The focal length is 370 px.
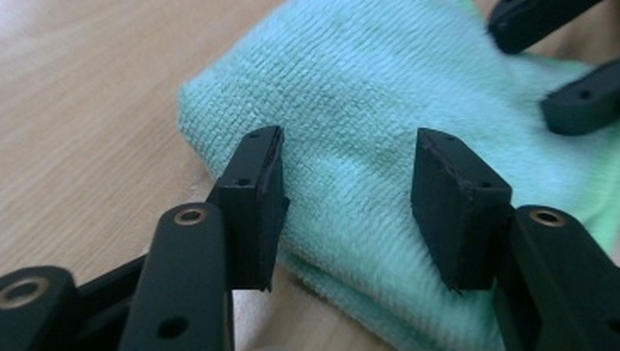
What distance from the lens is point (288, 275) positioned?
0.11 m

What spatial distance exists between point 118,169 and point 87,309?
7.3 centimetres

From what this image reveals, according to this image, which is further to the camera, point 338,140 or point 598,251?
point 338,140

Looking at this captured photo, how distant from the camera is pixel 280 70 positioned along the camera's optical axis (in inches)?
3.86

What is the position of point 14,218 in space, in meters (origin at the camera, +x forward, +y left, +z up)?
(0.119, 0.093, -0.014)

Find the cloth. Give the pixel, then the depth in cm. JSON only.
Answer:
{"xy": [373, 113], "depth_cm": 10.0}

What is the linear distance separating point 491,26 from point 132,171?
136 mm

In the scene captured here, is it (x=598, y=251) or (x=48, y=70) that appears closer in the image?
(x=598, y=251)

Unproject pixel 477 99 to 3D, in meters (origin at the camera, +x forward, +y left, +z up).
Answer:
(0.112, -0.052, 0.024)

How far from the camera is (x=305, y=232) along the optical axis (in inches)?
3.62

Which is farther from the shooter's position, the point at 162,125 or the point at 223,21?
the point at 223,21

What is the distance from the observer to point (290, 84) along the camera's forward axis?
0.321ft

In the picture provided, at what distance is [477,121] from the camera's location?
107 millimetres

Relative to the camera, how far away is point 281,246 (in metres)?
0.11

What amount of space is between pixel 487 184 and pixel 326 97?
4.7 cm

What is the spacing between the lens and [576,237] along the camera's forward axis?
0.204 ft

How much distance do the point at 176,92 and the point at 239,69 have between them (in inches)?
2.09

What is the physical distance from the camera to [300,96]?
0.321 feet
